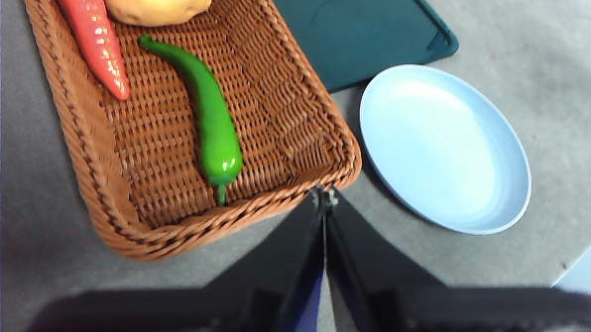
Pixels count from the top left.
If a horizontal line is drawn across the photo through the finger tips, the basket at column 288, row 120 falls above it.
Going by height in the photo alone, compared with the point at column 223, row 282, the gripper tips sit higher.
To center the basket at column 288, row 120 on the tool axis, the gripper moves 1.3 inches to the left and 3.0 inches down.
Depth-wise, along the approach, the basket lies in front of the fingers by 10.0 inches.
